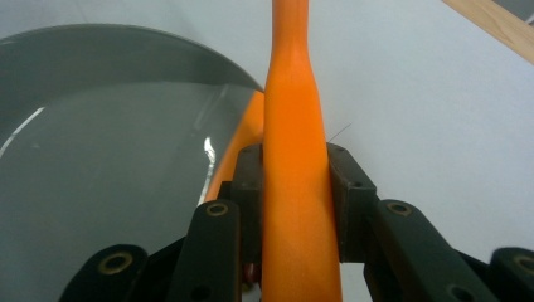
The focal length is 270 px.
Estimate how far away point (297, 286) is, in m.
0.07
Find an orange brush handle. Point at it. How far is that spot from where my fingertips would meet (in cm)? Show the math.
Where the fingertips would meet: pixel (288, 166), depth ~ 11.2 cm
Orange brush handle: pixel (301, 261), depth ~ 7.4 cm
Forward = object depth - fingertip depth = 7.4 - 11.2 = -3.8 cm
Right of the fingertips ~ 0.1 cm
Down from the fingertips ~ 2.3 cm
Total distance = sqrt(forward**2 + right**2 + down**2) = sqrt((-3.8)**2 + 0.1**2 + 2.3**2) = 4.4 cm
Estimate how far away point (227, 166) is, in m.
0.15
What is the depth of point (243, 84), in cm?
18.9
